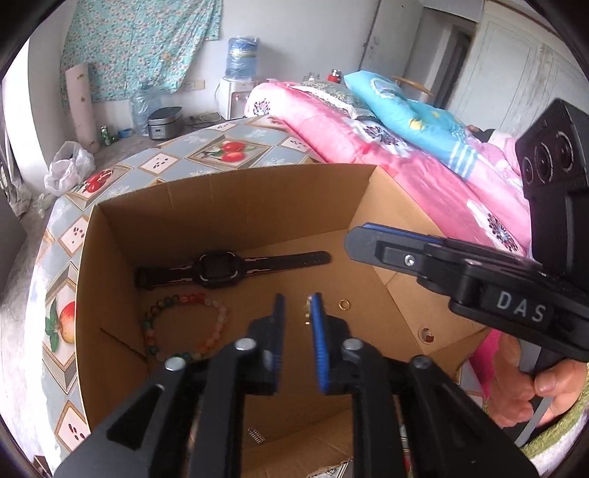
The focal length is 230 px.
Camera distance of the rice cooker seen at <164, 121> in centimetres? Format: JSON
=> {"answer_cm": 117.5}
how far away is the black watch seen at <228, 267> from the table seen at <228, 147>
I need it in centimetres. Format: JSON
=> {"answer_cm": 30.0}
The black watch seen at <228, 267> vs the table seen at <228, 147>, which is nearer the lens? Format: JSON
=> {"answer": "black watch"}
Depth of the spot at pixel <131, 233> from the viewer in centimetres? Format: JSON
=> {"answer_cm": 17.7}
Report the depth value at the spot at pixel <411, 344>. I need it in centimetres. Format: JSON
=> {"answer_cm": 22.7}
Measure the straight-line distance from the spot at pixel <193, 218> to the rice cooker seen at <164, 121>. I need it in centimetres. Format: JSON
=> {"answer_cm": 150.2}
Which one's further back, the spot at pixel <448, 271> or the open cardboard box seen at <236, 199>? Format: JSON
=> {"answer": "open cardboard box seen at <236, 199>"}
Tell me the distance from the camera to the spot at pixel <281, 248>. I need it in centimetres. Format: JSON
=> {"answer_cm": 28.1}
